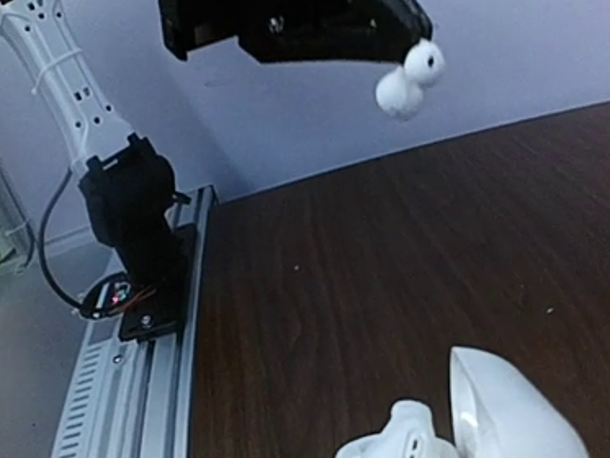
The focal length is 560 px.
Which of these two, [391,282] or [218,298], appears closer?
[391,282]

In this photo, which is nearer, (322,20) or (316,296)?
(322,20)

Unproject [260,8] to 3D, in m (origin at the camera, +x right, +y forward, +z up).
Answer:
(-0.019, 0.207, 0.086)

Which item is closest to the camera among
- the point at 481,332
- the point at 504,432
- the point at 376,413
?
the point at 504,432

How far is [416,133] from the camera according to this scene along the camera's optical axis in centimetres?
75.6

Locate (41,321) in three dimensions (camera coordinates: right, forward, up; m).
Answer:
(-0.311, 0.598, -0.101)

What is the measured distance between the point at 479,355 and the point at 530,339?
314 millimetres

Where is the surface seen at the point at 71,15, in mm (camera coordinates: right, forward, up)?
(-300, 630, 269)

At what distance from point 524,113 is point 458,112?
105 millimetres

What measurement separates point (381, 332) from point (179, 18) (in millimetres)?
297

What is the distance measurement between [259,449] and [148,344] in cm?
18.6

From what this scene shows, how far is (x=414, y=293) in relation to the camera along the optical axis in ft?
1.50

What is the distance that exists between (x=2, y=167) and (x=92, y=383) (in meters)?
0.41

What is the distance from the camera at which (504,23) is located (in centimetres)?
69.5

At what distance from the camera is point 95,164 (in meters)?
0.49

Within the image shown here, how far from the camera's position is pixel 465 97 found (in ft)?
2.42

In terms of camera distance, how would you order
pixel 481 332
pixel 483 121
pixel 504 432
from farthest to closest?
pixel 483 121
pixel 481 332
pixel 504 432

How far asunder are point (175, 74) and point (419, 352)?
0.48m

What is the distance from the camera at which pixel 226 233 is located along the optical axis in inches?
25.51

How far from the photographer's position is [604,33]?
70.9 centimetres

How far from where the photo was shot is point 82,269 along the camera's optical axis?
0.68m

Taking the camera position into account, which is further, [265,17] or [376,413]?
[376,413]

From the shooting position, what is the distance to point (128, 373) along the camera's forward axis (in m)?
0.47
